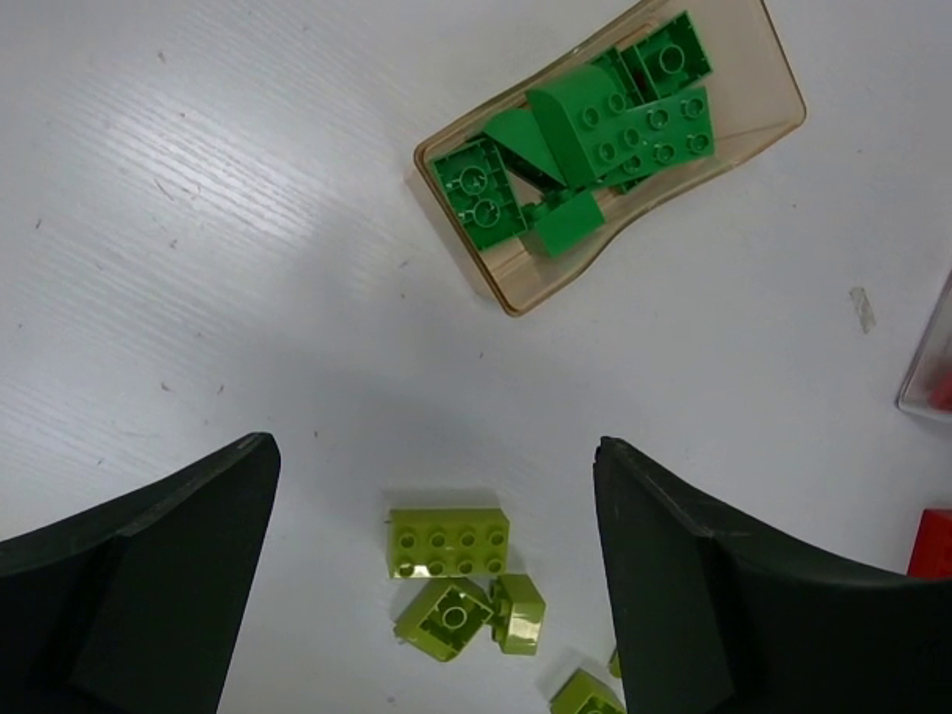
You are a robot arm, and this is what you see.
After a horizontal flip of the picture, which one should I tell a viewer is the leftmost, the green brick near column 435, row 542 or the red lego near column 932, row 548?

the red lego

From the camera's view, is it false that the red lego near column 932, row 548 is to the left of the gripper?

yes

